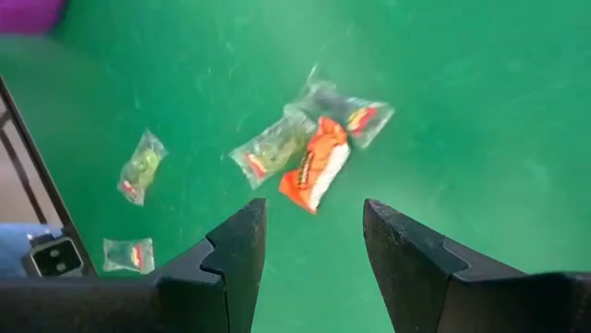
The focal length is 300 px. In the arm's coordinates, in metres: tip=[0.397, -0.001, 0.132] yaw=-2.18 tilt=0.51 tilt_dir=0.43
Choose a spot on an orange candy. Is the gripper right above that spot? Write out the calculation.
Orange candy: pixel (315, 174)
Spot straight below the gripper: (384, 173)
Gap right in the image ~ -0.046 m
Gap up in the image ~ 0.000 m
Image right, in the arm's axes = (cos(yaw), sin(yaw)) = (cos(-2.18), sin(-2.18)) = (-0.572, -0.820)
Image up, in the arm's axes = (-sin(yaw), cos(yaw)) = (0.820, -0.572)
Move = gap right * image right + gap up * image up = -0.046 * (-0.572, -0.820) + 0.000 * (0.820, -0.572) = (0.026, 0.038) m
New position = tip + move = (0.397, -0.001) + (0.026, 0.038) = (0.423, 0.037) m
Distance to move = sqrt(0.026**2 + 0.038**2) = 0.046 m
Lined up (within 0.02 m)? 0.046 >= 0.02, so no
